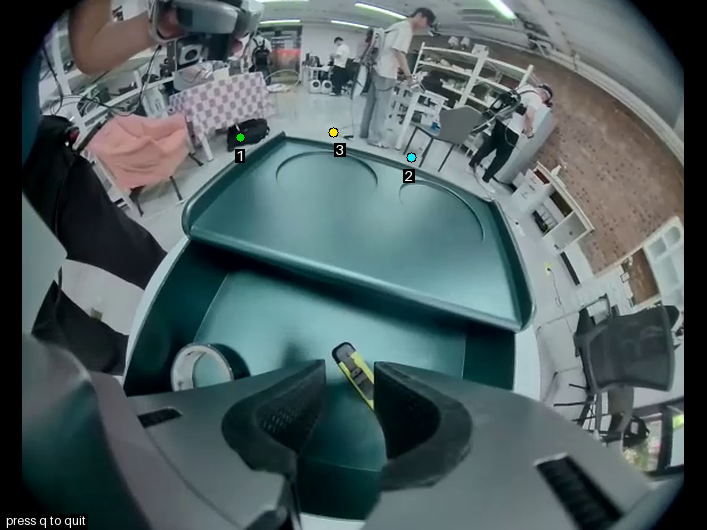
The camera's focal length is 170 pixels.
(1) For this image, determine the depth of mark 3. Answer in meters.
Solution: 2.19
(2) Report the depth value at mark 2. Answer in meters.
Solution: 2.11
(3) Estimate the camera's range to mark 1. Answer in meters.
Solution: 1.55
